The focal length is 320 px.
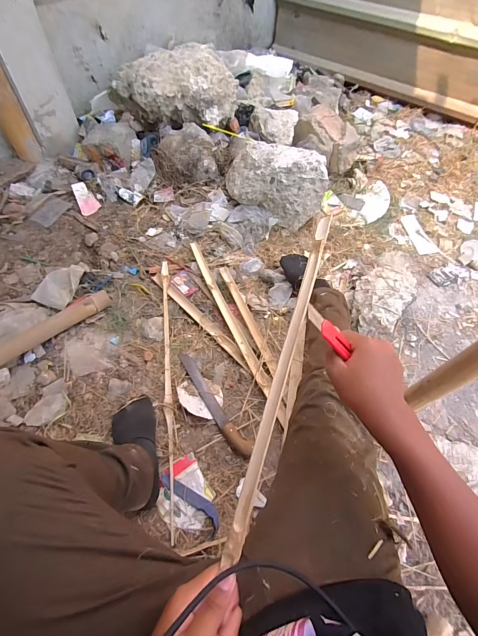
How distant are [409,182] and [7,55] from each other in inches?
57.61

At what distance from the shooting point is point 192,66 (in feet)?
3.732

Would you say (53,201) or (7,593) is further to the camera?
(53,201)

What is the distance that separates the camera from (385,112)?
5.011 ft

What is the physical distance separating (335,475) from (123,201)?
1100 millimetres

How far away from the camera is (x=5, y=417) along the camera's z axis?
29.65 inches

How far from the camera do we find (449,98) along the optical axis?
1.408m

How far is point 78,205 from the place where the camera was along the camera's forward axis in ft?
3.624

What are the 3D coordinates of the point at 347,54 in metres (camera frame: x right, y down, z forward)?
(0.548, -1.326, 1.592)

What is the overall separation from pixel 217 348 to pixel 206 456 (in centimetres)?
28.0

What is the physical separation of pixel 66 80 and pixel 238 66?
752 mm

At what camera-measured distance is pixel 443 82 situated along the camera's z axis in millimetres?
1419

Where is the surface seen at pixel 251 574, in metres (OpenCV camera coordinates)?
(0.014, 0.290, 0.358)

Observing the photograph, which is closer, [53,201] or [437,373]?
[437,373]

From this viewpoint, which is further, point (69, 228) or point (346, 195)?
point (346, 195)

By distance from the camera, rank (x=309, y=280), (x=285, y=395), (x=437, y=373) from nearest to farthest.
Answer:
(x=309, y=280)
(x=437, y=373)
(x=285, y=395)

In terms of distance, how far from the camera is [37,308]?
894 mm

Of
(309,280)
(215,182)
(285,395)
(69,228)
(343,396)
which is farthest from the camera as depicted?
(215,182)

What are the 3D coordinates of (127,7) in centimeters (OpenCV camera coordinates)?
(-41.5, -115.4, 117.3)

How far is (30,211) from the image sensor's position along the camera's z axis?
1076mm

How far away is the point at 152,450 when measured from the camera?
0.670 meters

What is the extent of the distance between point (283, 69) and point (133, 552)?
1.813 meters

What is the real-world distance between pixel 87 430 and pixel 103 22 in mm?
1404
